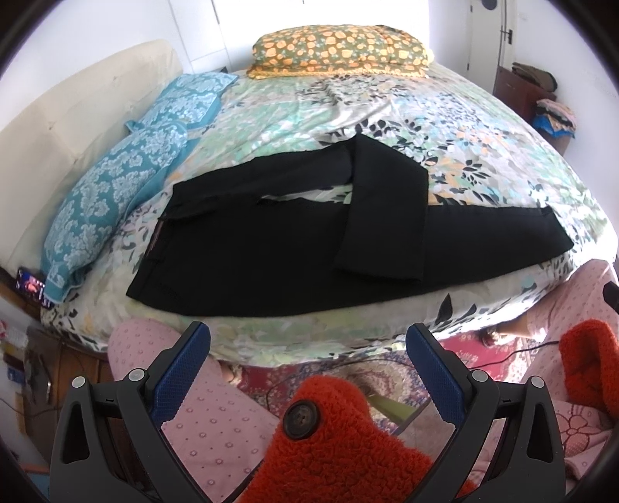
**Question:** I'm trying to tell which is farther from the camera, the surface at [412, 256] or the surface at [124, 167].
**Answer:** the surface at [124, 167]

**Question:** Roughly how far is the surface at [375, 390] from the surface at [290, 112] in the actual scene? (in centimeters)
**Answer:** ~96 cm

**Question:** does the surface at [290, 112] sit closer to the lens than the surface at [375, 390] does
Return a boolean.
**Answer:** false

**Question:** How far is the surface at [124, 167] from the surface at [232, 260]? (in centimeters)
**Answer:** ~55 cm

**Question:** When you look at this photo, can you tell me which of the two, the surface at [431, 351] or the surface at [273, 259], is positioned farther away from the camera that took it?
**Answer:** the surface at [273, 259]

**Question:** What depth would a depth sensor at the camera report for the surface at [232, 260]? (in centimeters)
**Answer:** ~39 cm

